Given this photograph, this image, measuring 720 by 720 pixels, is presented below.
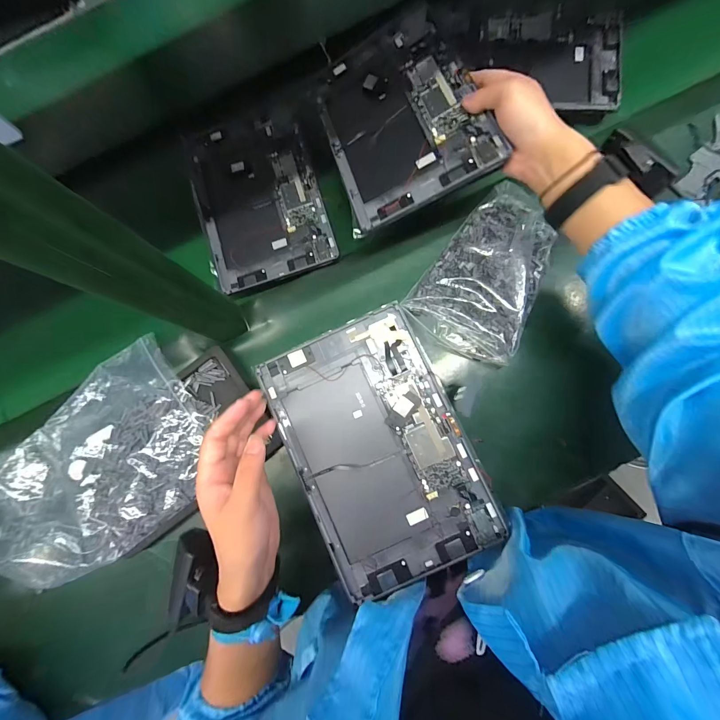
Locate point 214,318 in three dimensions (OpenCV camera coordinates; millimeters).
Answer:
(-164, -46, 353)

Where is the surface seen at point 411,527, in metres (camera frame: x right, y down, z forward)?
(0.050, 0.165, 0.308)

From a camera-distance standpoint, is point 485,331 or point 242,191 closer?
point 485,331

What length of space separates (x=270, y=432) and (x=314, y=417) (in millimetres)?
46

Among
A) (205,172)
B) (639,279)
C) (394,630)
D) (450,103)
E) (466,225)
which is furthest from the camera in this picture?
(205,172)

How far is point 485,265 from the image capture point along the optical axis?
395 mm

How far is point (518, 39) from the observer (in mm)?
444

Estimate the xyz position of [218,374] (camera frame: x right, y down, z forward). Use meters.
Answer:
(-0.186, 0.019, 0.411)

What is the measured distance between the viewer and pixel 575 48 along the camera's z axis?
1.422 feet

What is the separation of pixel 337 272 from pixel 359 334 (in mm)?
128

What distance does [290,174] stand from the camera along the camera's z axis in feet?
1.449

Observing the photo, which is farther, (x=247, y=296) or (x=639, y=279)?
(x=247, y=296)

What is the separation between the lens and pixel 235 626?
10.06 inches

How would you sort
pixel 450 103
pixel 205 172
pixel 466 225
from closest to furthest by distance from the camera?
pixel 450 103 → pixel 466 225 → pixel 205 172

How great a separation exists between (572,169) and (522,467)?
0.319 metres

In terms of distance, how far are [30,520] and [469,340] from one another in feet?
2.011

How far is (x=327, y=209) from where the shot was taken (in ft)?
1.403

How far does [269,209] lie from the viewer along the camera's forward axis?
438 mm

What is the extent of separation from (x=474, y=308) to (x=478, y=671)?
338 millimetres

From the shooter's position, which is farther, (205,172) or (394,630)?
(205,172)

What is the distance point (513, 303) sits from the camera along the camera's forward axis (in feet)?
1.270

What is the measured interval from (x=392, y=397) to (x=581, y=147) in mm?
284

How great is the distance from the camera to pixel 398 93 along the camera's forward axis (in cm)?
37.2
